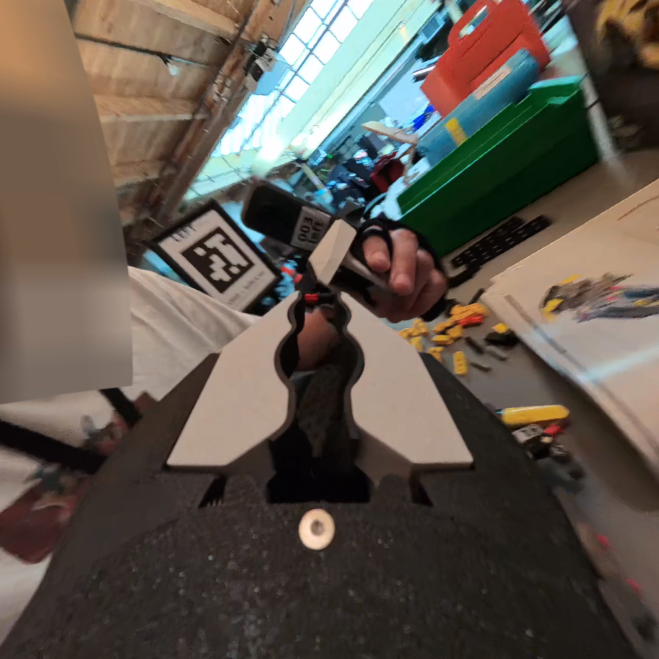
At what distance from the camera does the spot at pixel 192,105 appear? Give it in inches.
It's about 180.8 inches away.
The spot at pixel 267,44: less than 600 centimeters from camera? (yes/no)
Yes.
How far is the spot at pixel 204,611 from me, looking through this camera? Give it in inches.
The spot at pixel 204,611 sits about 1.6 inches away.
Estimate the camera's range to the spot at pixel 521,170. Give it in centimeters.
Roughly 40.8 centimeters from the viewpoint.
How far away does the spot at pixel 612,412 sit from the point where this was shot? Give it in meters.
0.149 meters, roughly.
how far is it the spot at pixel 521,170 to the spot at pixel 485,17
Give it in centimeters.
Straight line: 110.4 centimeters.
